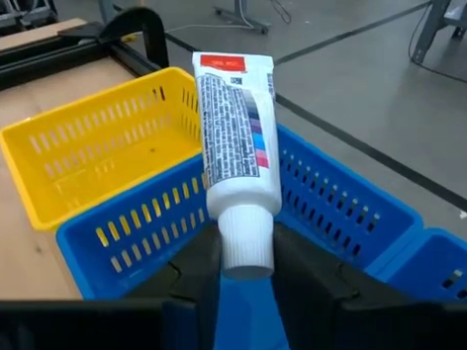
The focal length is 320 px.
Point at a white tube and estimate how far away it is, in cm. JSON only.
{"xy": [233, 75], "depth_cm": 12.6}
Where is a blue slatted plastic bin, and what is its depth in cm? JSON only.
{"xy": [121, 238], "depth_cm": 18.6}
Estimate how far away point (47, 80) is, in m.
0.404
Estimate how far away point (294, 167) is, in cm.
21.2
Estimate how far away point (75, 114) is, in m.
0.253
